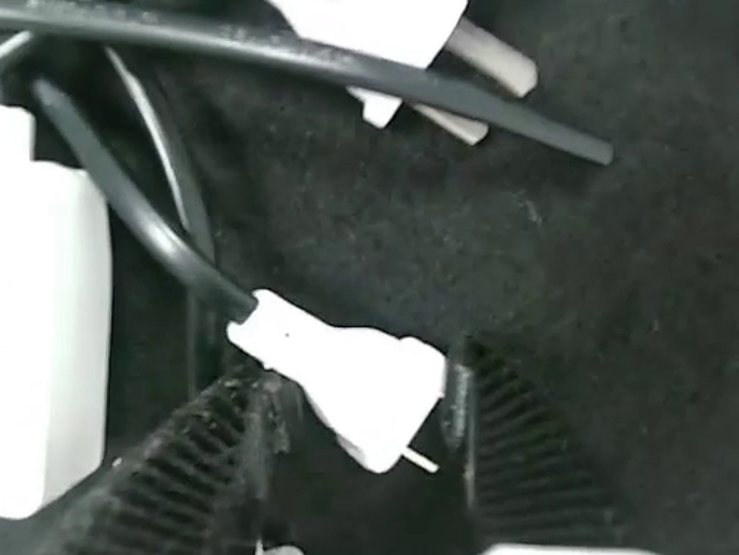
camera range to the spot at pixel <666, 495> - 5.6 in
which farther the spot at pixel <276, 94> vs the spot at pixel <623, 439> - The spot at pixel <623, 439>
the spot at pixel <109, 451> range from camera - 4.7 in
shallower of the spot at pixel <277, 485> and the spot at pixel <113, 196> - The spot at pixel <113, 196>
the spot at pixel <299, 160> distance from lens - 4.4 in
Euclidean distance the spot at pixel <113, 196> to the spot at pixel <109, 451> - 2.0 in
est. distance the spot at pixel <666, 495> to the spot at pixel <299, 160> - 4.1 in
